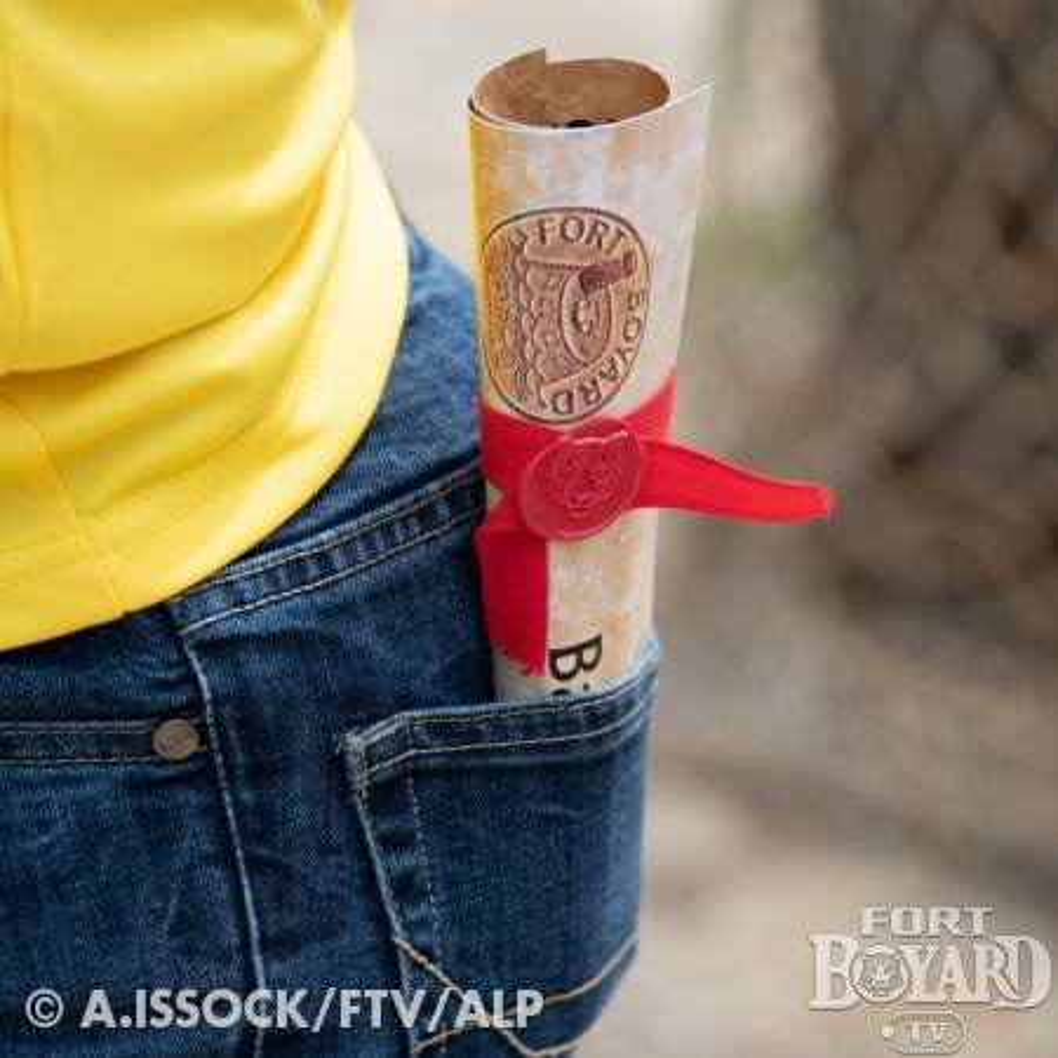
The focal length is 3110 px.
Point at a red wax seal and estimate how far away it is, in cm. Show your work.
Pixel: (581, 480)
Edge pixels: (527, 525), (635, 436)
Apparent span = √((635 − 527)² + (525 − 436)²) = 140 px
True span ≈ 3.6 cm
Depth = focal length × true span / apparent span = 3110 × 3.6 / 140 = 80.0 cm
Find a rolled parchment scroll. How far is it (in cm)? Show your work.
Pixel: (584, 302)
Edge pixels: (579, 62), (588, 682)
Apparent span = √((588 − 579)² + (682 − 62)²) = 620 px
True span ≈ 15.6 cm
Depth = focal length × true span / apparent span = 3110 × 15.6 / 620 = 78.3 cm
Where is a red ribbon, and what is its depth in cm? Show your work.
Pixel: (598, 497)
Edge pixels: (476, 544), (824, 487)
Apparent span = √((824 − 476)² + (544 − 487)²) = 353 px
True span ≈ 9.2 cm
Depth = focal length × true span / apparent span = 3110 × 9.2 / 353 = 81.1 cm
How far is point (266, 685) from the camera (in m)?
0.784
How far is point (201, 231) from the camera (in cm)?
74.6
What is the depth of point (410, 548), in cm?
81.1
